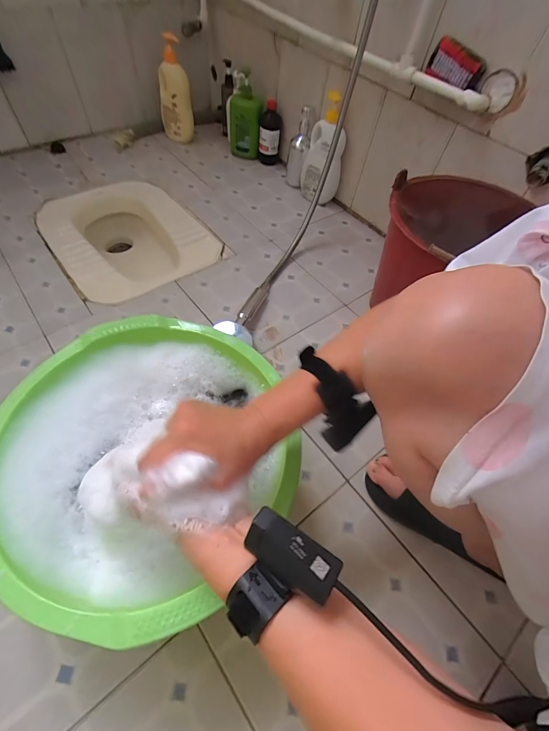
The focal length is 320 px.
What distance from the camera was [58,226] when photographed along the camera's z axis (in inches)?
34.17

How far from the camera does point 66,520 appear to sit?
37.8 centimetres

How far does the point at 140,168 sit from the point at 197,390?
3.096 ft

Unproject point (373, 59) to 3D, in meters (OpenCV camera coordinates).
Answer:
(0.219, -0.674, 0.713)

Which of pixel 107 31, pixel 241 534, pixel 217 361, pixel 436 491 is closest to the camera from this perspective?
pixel 436 491

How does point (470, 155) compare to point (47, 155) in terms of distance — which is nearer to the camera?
point (470, 155)

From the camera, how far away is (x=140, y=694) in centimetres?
39.5

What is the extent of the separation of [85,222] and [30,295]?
370 mm

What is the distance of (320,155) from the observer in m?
0.90

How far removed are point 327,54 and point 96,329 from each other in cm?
90.6

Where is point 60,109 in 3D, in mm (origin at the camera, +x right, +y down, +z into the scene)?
(-674, -806, 1020)

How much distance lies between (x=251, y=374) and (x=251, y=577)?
291mm

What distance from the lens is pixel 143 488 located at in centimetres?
27.6

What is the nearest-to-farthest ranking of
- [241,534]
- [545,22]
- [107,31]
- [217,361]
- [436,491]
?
1. [436,491]
2. [241,534]
3. [217,361]
4. [545,22]
5. [107,31]

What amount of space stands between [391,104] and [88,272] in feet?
2.67

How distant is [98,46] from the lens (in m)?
0.95

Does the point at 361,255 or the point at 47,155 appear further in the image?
the point at 47,155

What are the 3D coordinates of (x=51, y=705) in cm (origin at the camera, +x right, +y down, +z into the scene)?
(-26.4, 40.2, 38.3)

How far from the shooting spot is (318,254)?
89.1 centimetres

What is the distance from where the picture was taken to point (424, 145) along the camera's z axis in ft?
2.54

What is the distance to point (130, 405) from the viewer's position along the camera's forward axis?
1.508 feet

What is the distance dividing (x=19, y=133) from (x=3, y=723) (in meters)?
1.40

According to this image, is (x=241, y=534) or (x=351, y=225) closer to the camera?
(x=241, y=534)
